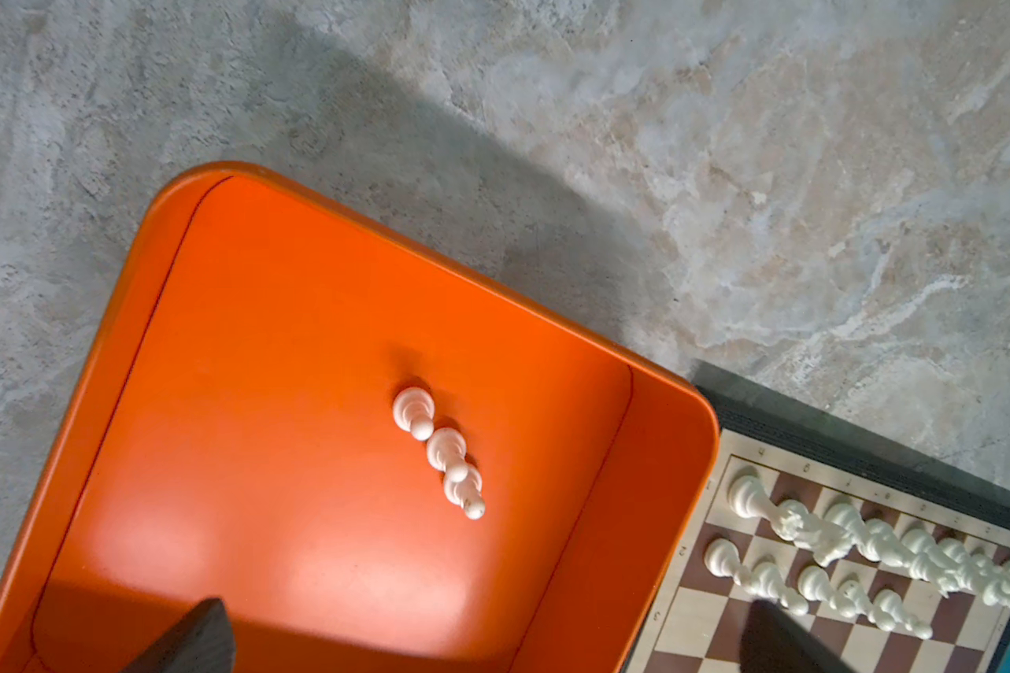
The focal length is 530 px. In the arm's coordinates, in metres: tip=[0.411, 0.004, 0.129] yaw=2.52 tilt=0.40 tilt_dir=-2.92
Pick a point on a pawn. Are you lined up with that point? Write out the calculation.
Pawn: pixel (414, 403)
Spot straight below the gripper: (400, 415)
Offset right in the image ≈ 0.006 m
Offset up in the image ≈ 0.004 m
Image right, in the arm's axes = (cos(yaw), sin(yaw)) = (cos(2.52), sin(2.52)) = (-0.813, 0.582)
Image up, in the arm's axes = (-sin(yaw), cos(yaw)) = (-0.582, -0.813)
Move = offset right × image right + offset up × image up = 0.006 × (-0.813, 0.582) + 0.004 × (-0.582, -0.813) = (-0.007, 0.000) m
Goal = tip + move = (0.411, 0.004) + (-0.007, 0.000) = (0.404, 0.004) m
Length of the move = √((-0.007)² + 0.000²) = 0.007 m
Lined up (within 0.02 m)? 0.007 < 0.02, so yes
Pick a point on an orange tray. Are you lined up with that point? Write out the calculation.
Orange tray: pixel (435, 633)
Spot straight below the gripper: (400, 415)
Offset right in the image ≈ 0.014 m
Offset up in the image ≈ -0.096 m
Image right, in the arm's axes = (cos(yaw), sin(yaw)) = (cos(2.52), sin(2.52)) = (-0.813, 0.582)
Image up, in the arm's axes = (-sin(yaw), cos(yaw)) = (-0.582, -0.813)
Move = offset right × image right + offset up × image up = 0.014 × (-0.813, 0.582) + (-0.096) × (-0.582, -0.813) = (0.044, 0.086) m
Goal = tip + move = (0.411, 0.004) + (0.044, 0.086) = (0.455, 0.090) m
Length of the move = √(0.044² + 0.086²) = 0.097 m
Lined up (within 0.02 m)? 0.097 ≥ 0.02, so no
